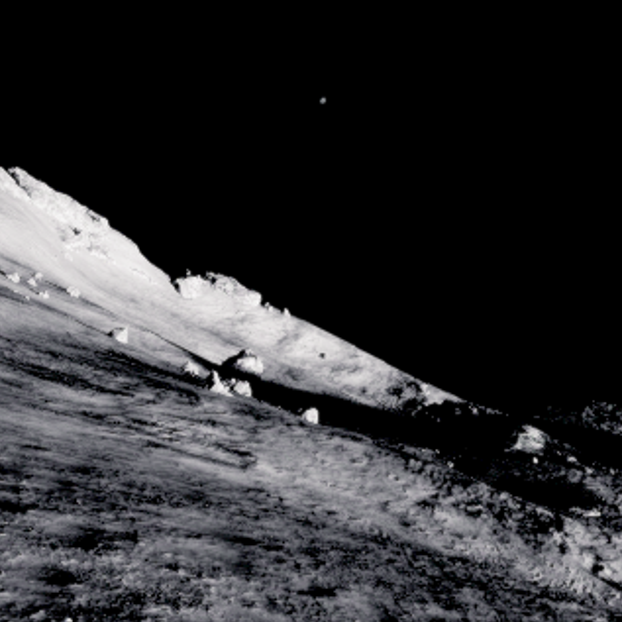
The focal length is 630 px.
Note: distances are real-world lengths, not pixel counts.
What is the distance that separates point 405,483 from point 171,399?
10830 mm

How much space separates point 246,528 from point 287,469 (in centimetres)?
1153

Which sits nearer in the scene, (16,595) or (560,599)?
(16,595)

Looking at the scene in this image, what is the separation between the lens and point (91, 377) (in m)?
25.9

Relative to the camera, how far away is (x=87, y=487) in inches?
382

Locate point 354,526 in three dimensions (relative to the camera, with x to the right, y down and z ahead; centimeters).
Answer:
(121, 594, 1629)

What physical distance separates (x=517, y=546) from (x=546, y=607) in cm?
984

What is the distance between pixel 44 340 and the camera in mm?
32878

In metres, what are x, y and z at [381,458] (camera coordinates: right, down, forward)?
(3.64, 7.60, 30.57)

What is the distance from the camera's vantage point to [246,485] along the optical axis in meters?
16.5

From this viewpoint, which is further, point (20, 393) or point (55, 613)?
point (20, 393)

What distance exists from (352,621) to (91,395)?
55.3 feet

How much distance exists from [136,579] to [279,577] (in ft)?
8.49

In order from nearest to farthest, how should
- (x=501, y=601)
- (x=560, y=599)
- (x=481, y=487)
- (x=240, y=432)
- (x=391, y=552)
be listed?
1. (x=501, y=601)
2. (x=391, y=552)
3. (x=560, y=599)
4. (x=240, y=432)
5. (x=481, y=487)

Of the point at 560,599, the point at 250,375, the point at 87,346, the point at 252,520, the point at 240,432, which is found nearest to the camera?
the point at 252,520

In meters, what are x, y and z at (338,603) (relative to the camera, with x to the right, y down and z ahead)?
(0.38, 3.98, 7.99)

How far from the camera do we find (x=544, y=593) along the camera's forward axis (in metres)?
16.8

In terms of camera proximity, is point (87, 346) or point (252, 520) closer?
point (252, 520)

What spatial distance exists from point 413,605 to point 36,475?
6.02m

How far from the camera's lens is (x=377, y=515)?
20307 millimetres

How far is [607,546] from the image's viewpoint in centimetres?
2799

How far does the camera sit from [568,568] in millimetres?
22465

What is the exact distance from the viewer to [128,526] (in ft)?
27.0
